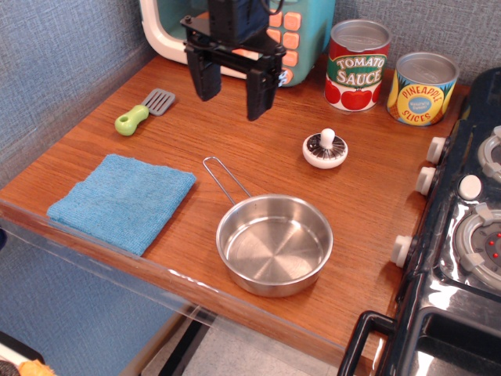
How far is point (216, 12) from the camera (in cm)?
36.4
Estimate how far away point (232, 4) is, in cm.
35.0
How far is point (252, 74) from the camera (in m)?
0.37
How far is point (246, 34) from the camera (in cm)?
37.6
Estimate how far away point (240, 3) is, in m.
0.35
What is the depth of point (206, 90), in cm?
42.9
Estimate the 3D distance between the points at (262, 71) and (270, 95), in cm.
4.2
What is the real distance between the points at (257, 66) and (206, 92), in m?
0.07
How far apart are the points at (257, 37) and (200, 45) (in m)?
0.06
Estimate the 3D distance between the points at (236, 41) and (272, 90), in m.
0.05
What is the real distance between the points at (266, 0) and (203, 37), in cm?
6.2
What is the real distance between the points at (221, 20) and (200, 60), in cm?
4.9
